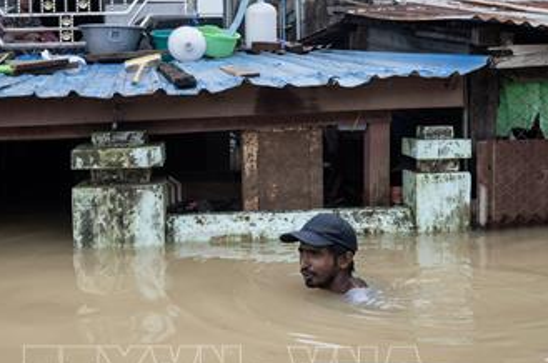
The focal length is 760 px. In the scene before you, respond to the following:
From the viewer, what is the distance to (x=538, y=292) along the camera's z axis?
567 cm

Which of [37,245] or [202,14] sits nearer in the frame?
[37,245]

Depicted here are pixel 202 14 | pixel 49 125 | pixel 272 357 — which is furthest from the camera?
pixel 202 14

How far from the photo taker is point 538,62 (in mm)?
8015

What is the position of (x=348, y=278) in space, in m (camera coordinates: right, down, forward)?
(0.52, 0.68, 5.45)

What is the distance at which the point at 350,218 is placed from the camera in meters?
7.66

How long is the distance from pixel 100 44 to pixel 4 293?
443cm

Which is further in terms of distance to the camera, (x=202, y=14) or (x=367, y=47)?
(x=367, y=47)

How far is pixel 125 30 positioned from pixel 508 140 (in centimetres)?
465

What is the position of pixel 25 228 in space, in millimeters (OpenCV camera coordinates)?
(-2751, 526, 8335)

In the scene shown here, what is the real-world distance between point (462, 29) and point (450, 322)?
4.45 meters

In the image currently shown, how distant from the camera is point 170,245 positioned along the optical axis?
728cm

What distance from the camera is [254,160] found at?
7.67 m

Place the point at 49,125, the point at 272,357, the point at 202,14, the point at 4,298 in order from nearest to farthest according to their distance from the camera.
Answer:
the point at 272,357 < the point at 4,298 < the point at 49,125 < the point at 202,14

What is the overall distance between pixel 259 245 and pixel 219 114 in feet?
4.34

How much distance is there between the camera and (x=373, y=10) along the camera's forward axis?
989 centimetres

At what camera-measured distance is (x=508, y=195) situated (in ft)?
26.3

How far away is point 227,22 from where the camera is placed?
429 inches

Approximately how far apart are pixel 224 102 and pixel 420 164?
6.97 feet

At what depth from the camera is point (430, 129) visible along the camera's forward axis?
25.7ft

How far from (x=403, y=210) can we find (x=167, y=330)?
143 inches

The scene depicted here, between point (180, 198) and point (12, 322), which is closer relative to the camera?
point (12, 322)

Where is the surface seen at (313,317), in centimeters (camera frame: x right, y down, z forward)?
(25, 87, 499)
